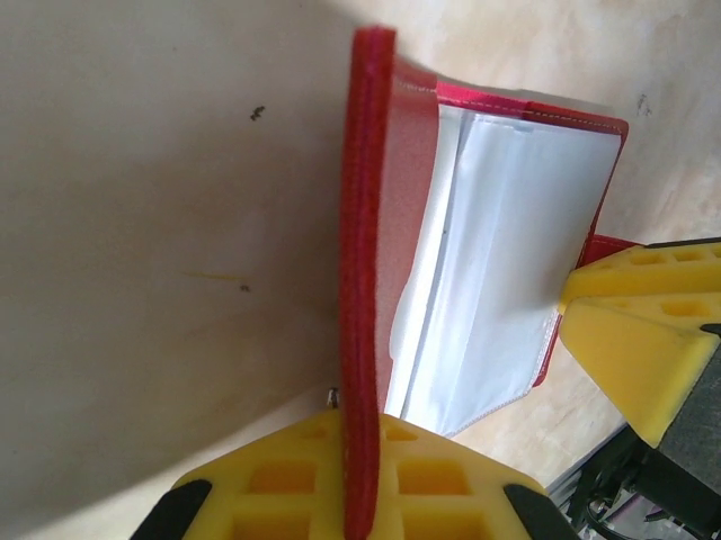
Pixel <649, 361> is 46 mm above the table.
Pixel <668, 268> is 33 mm above the table.
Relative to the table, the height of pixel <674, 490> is 41 mm.
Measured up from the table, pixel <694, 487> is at 50 mm.
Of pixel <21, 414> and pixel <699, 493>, pixel <699, 493> is higher.
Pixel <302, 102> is 0 mm above the table.
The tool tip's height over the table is 19 mm.
